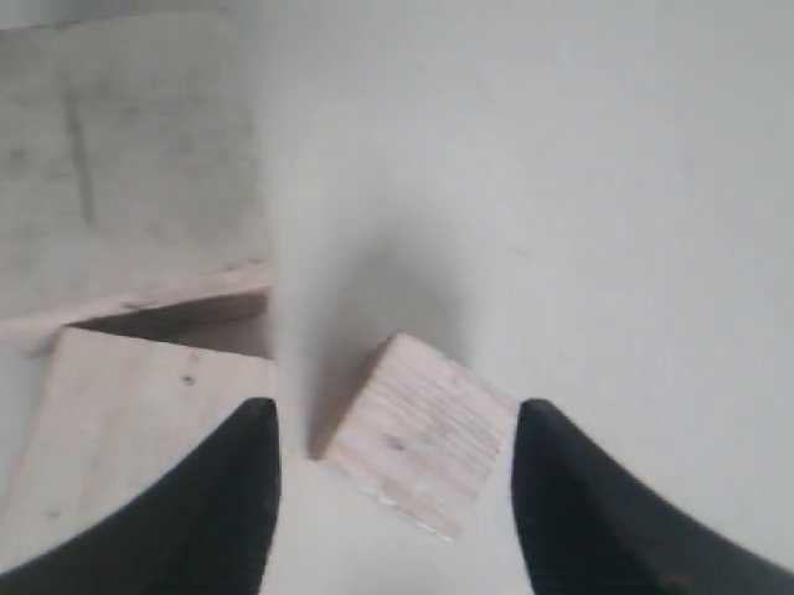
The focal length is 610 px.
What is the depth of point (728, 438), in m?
0.270
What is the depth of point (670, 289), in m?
0.282
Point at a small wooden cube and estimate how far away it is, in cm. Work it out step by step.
Position in the image: (422, 444)
Opposite edges: (382, 502), (465, 370)
Size in pixels = √((465 − 382)² + (502 − 370)²) = 156 px
Physical size ≈ 4.9 cm
Distance = focal length × physical size / size in pixels = 610 × 4.9 / 156 = 19.2 cm
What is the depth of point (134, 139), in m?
0.168
